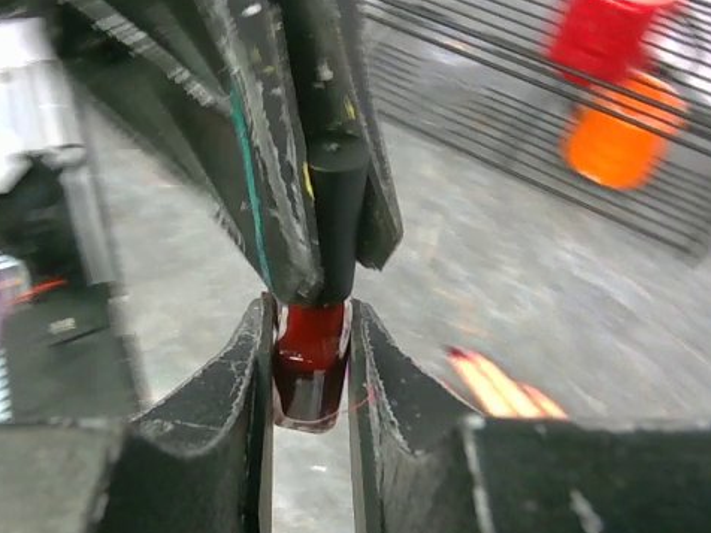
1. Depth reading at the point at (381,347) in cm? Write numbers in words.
Twelve centimetres.
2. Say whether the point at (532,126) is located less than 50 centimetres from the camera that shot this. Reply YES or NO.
NO.
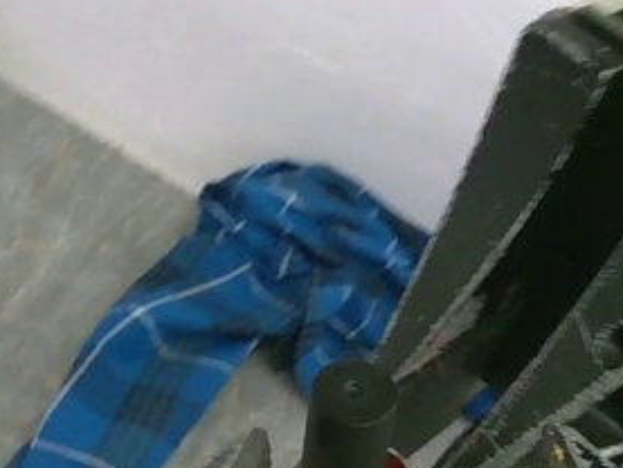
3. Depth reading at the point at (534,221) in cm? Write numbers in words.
Eighteen centimetres.
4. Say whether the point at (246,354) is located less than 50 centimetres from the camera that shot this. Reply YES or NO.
NO.
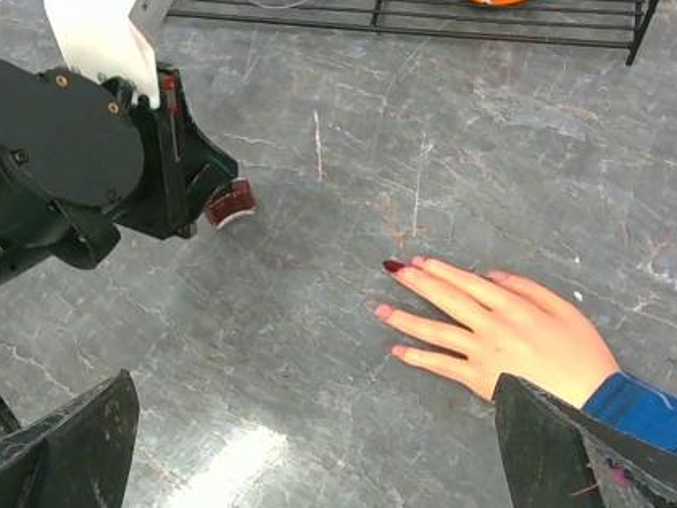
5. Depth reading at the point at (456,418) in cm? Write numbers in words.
Forty-one centimetres.
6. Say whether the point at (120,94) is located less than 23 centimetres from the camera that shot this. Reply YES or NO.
NO.
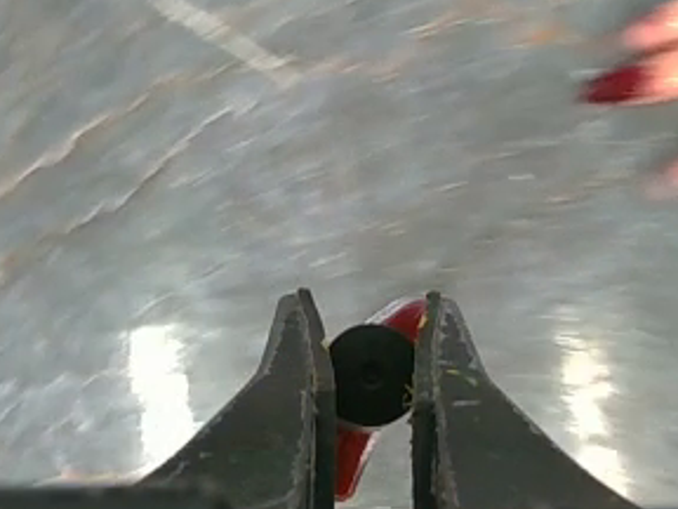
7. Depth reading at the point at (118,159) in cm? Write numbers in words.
Twenty-eight centimetres.
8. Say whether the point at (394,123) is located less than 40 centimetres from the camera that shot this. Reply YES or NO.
YES.
